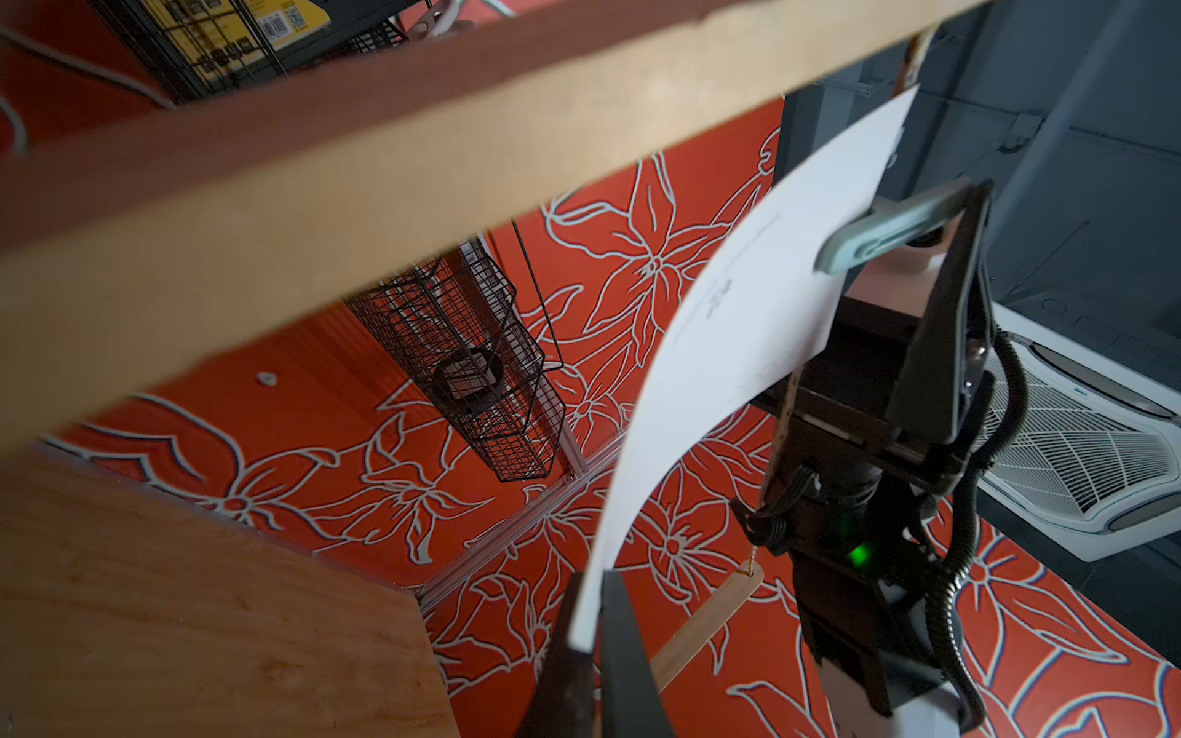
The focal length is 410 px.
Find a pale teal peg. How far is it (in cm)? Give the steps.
Pixel: (881, 235)
Endpoints: (882, 201), (902, 244)
Size in pixels = sqrt((902 - 882)**2 + (244 - 201)**2) = 47 px
Physical size ~ 1.4 cm
Distance from the camera = focal length * physical size / size in pixels = 410 * 1.4 / 47 = 12.2 cm
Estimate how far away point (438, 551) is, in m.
0.806
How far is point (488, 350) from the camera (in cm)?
50.7
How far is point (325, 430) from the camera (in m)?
0.518
